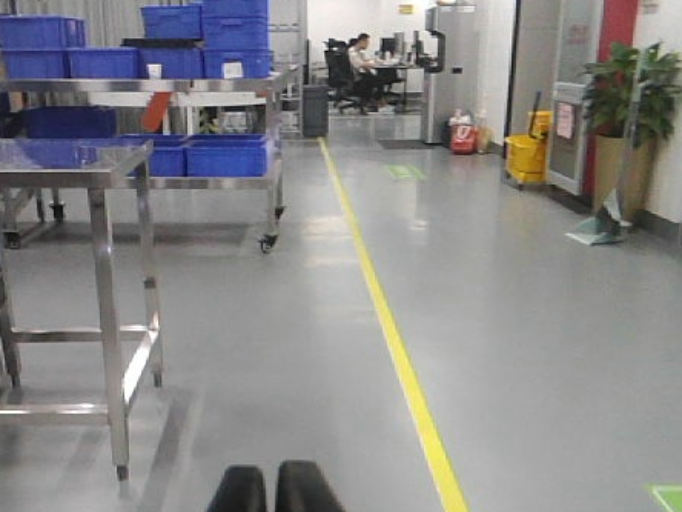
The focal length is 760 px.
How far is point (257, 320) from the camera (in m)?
3.000
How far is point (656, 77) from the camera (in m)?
4.082
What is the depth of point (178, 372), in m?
2.523
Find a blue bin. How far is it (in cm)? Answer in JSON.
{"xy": [166, 20], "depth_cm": 393.2}
